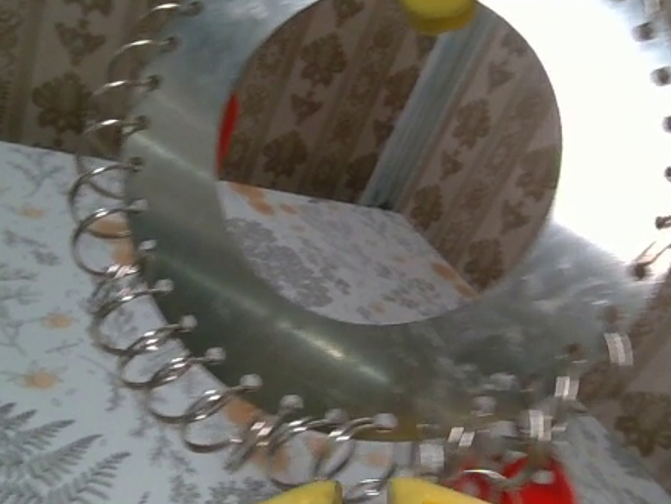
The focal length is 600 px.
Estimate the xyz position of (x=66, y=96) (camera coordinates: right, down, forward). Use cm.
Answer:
(-29.5, -17.1, 67.6)

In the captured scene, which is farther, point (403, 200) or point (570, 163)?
point (403, 200)

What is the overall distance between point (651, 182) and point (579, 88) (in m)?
0.03

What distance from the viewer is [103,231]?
526 mm

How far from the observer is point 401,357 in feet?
0.45

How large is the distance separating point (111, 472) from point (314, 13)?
595mm

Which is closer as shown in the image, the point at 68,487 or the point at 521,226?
the point at 68,487

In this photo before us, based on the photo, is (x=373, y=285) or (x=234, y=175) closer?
(x=373, y=285)

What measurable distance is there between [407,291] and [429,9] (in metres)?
0.54

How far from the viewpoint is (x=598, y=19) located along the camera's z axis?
138 mm

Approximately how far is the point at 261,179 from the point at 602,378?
0.51 m

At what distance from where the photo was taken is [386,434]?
5.36 inches

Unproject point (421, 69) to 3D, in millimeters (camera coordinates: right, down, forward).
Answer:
(124, -260, 865)

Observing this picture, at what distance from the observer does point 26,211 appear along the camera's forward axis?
50.9 centimetres

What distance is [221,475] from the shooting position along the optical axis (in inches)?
14.05

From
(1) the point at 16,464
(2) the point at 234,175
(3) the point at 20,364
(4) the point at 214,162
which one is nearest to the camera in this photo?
(4) the point at 214,162

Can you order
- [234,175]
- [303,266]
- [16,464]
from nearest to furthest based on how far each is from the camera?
[16,464]
[303,266]
[234,175]

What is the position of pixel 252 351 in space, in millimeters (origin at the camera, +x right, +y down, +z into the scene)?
(-20, 24, 146)

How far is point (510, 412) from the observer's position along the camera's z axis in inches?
5.08

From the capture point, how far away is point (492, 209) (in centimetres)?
79.2

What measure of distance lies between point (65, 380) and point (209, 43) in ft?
0.93

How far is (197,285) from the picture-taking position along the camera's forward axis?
0.499 ft

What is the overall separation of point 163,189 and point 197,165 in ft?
0.04
